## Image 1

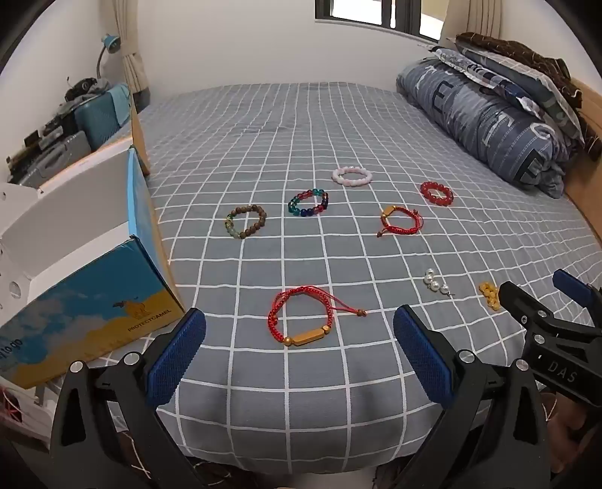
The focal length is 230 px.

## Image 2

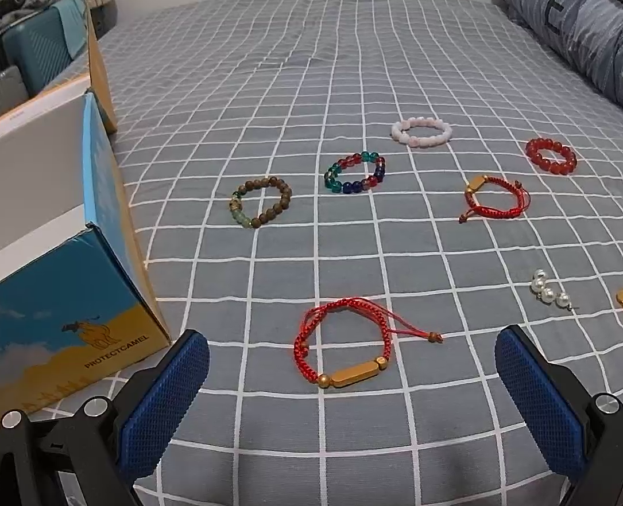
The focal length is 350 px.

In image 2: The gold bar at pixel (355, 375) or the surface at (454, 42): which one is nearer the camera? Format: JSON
{"result": "gold bar at pixel (355, 375)"}
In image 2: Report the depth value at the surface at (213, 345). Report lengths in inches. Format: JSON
{"result_in": 9.0}
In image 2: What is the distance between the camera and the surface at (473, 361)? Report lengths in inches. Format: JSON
{"result_in": 7.9}
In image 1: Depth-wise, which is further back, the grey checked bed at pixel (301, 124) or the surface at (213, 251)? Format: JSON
{"result": "grey checked bed at pixel (301, 124)"}
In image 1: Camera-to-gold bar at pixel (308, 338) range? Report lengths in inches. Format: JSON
{"result_in": 7.7}
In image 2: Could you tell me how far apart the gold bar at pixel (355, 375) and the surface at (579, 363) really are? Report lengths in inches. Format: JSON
{"result_in": 6.3}
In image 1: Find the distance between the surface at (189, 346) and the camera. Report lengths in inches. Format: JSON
{"result_in": 3.5}
